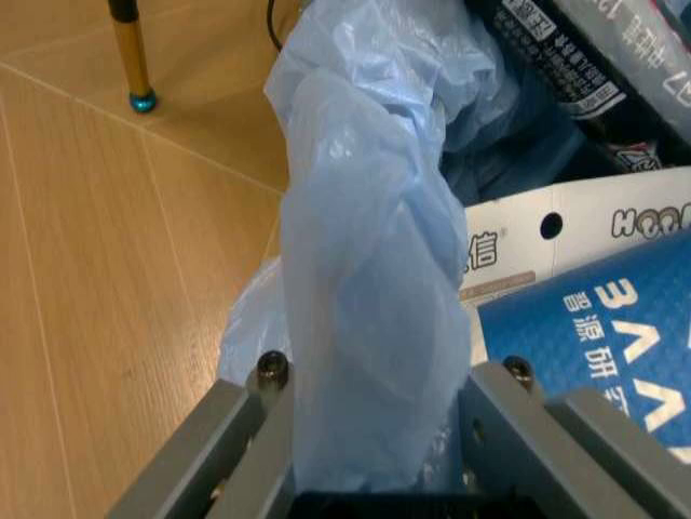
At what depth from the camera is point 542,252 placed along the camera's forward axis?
0.110 metres

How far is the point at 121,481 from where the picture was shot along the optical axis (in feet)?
1.131

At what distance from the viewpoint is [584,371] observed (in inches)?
3.50

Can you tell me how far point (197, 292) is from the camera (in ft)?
1.346

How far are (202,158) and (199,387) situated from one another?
0.220 m

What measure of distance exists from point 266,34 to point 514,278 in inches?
20.83

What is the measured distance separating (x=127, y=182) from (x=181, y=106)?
0.348 ft

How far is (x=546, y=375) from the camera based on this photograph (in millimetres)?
92

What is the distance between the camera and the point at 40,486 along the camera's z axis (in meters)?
0.331

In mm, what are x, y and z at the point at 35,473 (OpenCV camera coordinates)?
(-293, 151, 334)

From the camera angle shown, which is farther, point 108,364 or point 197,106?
point 197,106

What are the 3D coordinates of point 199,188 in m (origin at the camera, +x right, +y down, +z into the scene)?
(-0.183, -0.069, 0.448)

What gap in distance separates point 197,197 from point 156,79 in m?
0.155

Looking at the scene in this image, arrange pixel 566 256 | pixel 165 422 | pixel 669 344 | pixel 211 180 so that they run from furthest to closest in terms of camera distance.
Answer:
pixel 211 180
pixel 165 422
pixel 566 256
pixel 669 344

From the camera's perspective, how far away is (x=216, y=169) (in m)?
0.460

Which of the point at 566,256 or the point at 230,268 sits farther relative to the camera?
the point at 230,268

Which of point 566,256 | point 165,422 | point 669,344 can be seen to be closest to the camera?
point 669,344

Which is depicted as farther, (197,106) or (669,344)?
(197,106)

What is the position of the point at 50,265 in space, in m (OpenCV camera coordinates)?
(-0.329, 0.004, 0.392)

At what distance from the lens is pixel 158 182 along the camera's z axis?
44.3 cm

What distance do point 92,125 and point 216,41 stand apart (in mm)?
190

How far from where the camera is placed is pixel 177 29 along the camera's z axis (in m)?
0.517

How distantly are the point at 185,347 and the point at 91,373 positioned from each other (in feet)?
0.307
